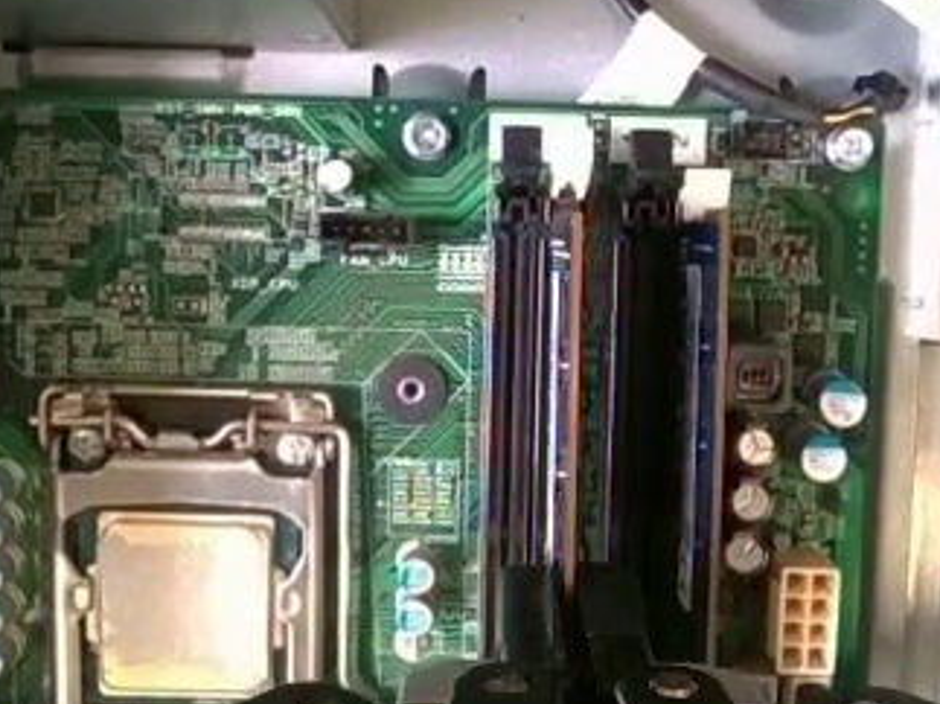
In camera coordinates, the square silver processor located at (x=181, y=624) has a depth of 19.7 cm.
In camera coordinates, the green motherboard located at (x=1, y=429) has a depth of 19.8 cm.
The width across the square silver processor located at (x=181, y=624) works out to 3.0 cm.
